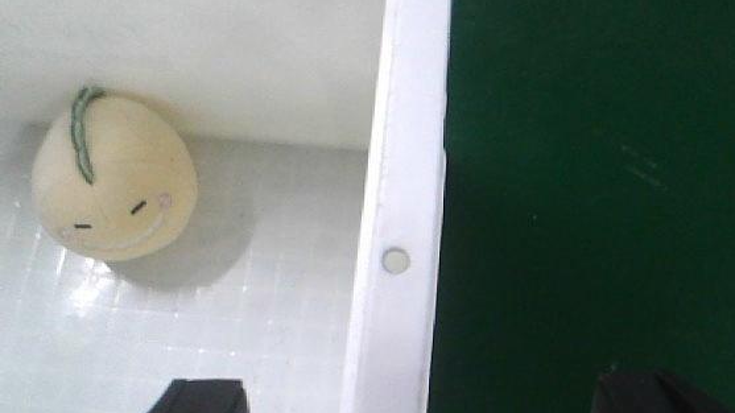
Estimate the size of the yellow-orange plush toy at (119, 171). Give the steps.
True size ≈ 7.7 cm
Edge pixels: (79, 253), (151, 109)
Apparent size = √((151 - 79)² + (253 - 109)²) = 161 px
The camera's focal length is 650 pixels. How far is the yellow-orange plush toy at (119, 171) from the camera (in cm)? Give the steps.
Depth = focal length · true size / apparent size = 650 · 7.7 / 161 = 31.1 cm
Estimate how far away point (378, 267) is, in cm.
14.0
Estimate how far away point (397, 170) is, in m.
0.15
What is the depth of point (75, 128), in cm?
29.7
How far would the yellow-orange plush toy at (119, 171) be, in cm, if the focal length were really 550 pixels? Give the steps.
Depth = focal length · true size / apparent size = 550 · 7.7 / 161 = 26.3 cm
